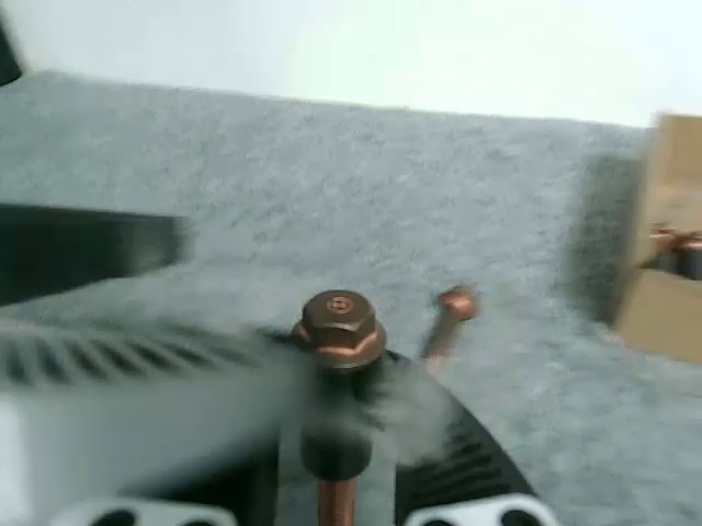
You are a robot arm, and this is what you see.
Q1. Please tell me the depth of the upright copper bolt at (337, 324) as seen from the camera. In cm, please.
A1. roughly 10.6 cm

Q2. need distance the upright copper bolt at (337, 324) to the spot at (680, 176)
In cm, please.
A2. roughly 33.0 cm

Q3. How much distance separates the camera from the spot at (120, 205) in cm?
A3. roughly 39.7 cm

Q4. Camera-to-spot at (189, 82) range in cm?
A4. roughly 53.7 cm

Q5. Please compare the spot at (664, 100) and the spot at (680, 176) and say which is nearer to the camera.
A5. the spot at (680, 176)

